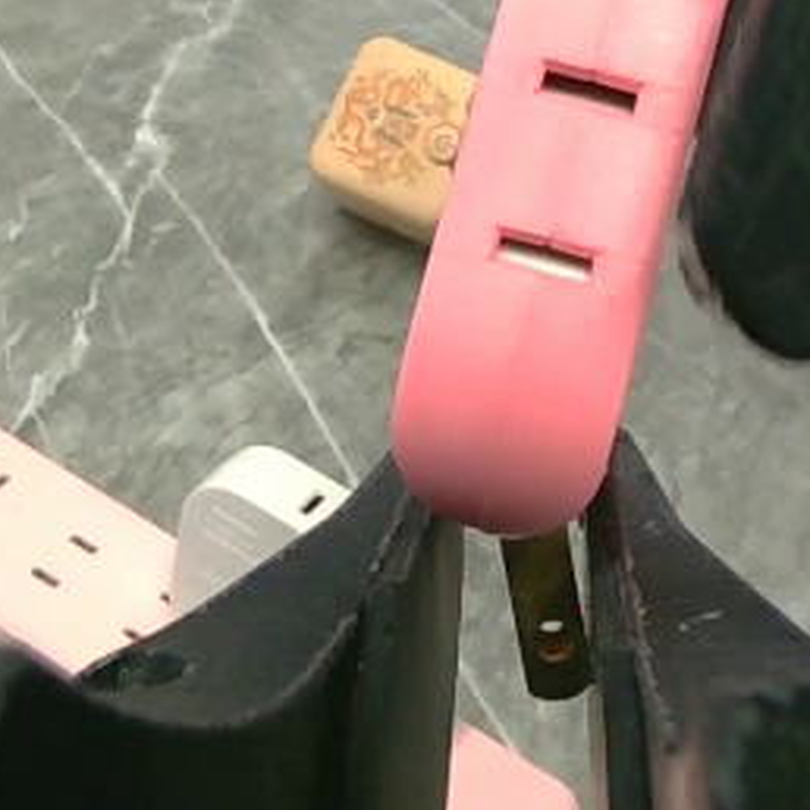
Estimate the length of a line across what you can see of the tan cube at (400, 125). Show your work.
Physical size ≈ 5.9 cm
Edges: (362, 213), (430, 58)
Size in pixels = sqrt((430 - 362)^2 + (213 - 58)^2) = 169 px
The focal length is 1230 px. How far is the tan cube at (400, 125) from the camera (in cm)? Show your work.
Distance from the camera = focal length * physical size / size in pixels = 1230 * 5.9 / 169 = 42.9 cm
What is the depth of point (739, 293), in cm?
7.6
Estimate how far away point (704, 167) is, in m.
0.08
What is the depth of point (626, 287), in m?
0.09
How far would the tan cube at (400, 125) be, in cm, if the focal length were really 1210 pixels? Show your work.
Distance from the camera = focal length * physical size / size in pixels = 1210 * 5.9 / 169 = 42.2 cm
